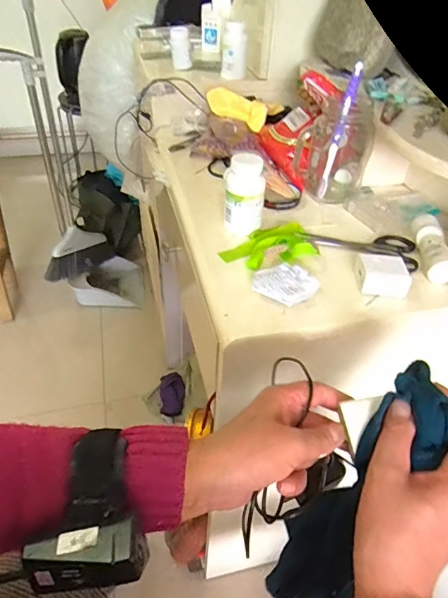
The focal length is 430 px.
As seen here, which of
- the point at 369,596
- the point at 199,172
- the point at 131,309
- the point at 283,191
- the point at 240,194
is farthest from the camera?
the point at 131,309

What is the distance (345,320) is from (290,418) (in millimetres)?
167

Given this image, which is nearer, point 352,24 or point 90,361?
point 352,24

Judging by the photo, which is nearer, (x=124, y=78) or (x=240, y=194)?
(x=240, y=194)

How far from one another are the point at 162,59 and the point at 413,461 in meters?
0.99

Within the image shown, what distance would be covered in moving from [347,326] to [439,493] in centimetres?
21.1

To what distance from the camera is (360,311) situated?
1.538 feet

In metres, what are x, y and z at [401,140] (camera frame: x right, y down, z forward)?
(0.214, -0.192, 0.521)

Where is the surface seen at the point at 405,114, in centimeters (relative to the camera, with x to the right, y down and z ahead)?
(23.9, -24.4, 56.8)

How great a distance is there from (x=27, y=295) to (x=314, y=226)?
1.30m

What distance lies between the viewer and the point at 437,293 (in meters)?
0.51

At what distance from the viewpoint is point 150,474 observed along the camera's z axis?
27.8cm

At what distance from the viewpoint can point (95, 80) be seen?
1.24m

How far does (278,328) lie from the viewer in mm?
452

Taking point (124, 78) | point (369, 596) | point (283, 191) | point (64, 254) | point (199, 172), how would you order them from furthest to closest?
point (64, 254), point (124, 78), point (199, 172), point (283, 191), point (369, 596)

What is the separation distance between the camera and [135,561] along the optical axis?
0.802ft

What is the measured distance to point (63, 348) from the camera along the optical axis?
1.62 metres

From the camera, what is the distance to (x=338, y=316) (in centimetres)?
46.3

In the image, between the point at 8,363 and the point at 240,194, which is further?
the point at 8,363

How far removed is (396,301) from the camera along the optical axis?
492mm

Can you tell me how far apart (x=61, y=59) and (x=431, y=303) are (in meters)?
1.74

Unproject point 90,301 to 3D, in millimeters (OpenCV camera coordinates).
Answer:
(-491, 9, 1588)

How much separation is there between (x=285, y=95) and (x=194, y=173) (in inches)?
12.23
